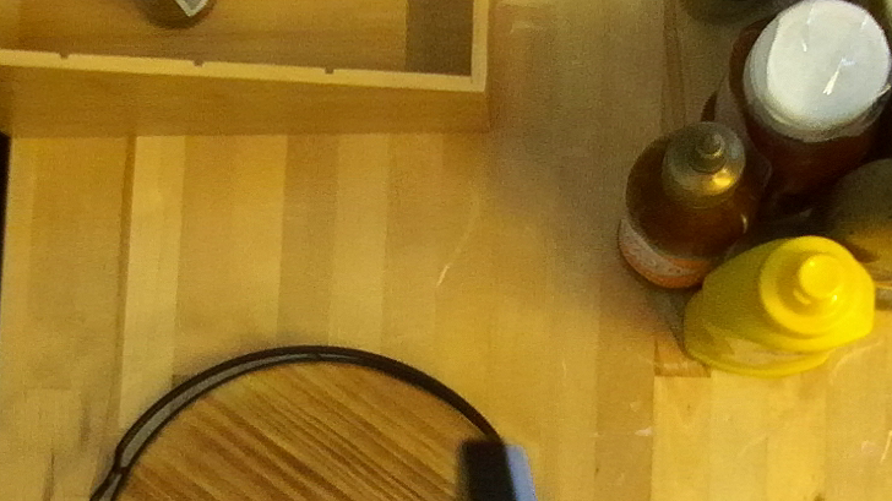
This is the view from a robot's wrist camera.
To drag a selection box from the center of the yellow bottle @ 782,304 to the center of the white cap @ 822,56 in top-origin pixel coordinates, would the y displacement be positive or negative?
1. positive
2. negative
2. negative

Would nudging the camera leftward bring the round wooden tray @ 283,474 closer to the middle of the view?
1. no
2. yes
2. yes

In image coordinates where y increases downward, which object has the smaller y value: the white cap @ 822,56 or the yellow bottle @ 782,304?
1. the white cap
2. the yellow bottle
1. the white cap

